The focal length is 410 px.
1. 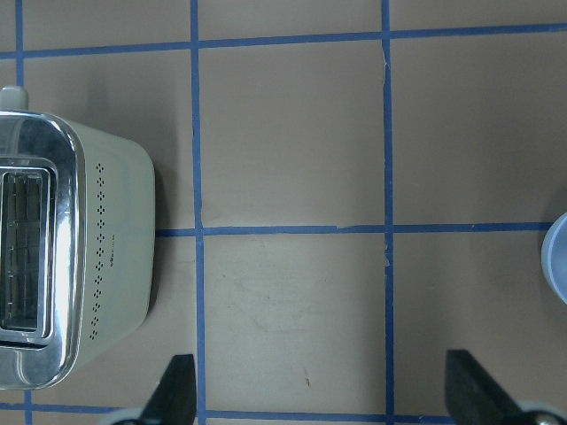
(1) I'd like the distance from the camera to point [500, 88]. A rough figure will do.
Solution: Roughly 0.49 meters from the viewpoint.
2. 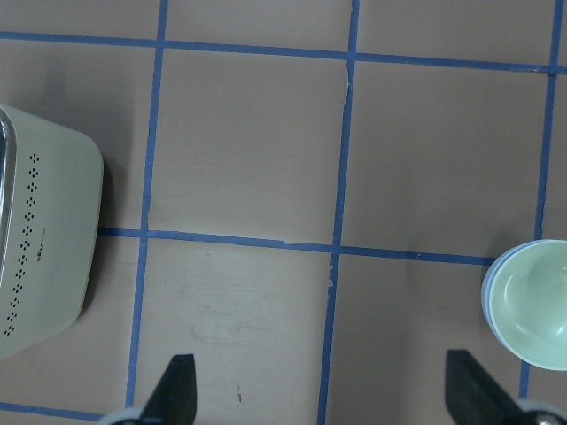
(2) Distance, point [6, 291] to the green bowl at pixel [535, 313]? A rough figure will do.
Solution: Close to 0.56 meters.
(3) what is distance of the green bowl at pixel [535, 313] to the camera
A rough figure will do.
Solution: I'd estimate 0.48 meters.
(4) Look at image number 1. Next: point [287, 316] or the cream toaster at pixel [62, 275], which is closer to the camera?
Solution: The cream toaster at pixel [62, 275] is closest.
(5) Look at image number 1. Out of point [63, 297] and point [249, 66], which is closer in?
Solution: The closer one is point [63, 297].
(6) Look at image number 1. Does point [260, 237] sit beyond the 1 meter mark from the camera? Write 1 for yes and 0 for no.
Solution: 0
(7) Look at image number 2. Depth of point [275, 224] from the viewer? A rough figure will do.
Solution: Depth: 0.51 meters.
